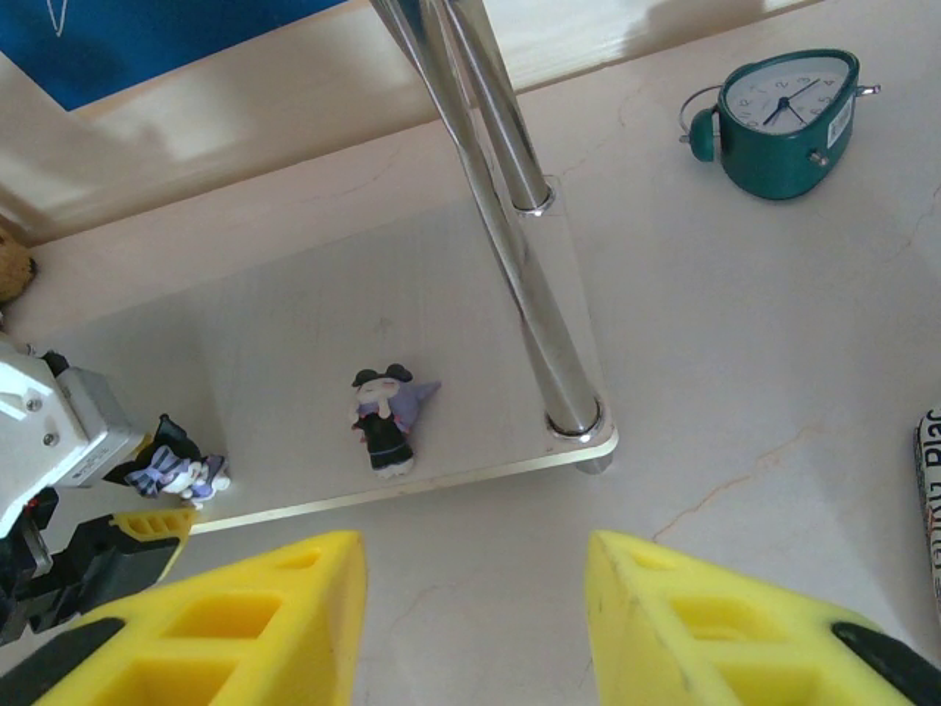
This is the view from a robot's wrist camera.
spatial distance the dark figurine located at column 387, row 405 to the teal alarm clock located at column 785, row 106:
31 centimetres
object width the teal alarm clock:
9 centimetres
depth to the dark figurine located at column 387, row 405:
30 centimetres
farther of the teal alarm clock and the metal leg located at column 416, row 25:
the teal alarm clock
